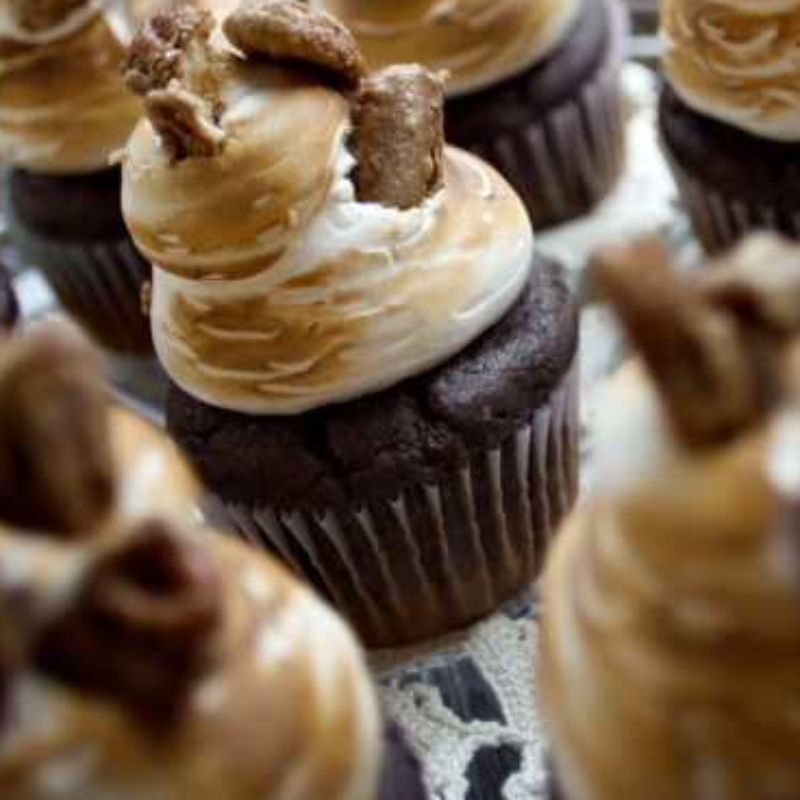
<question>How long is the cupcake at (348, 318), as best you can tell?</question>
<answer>9.7 centimetres.</answer>
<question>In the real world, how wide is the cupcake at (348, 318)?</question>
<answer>5.9 centimetres.</answer>
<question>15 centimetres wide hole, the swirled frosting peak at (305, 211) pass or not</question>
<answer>Yes.</answer>
